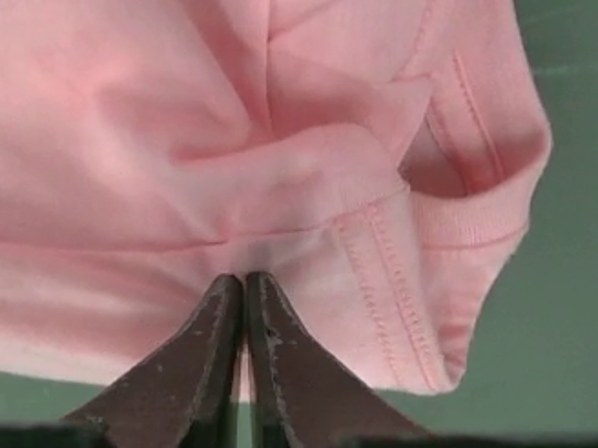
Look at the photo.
**Which one is closer to the lens, the point at (485, 325) or the point at (31, 112), in this image? Answer in a sentence.**
The point at (31, 112) is closer to the camera.

**Guess how far the point at (254, 184) is from the lens. Tell me briefly.**
Roughly 14.6 cm from the viewpoint.

**What's the camera's distance to the point at (263, 354)? Answer in a sentence.**
I'd estimate 10.0 cm.

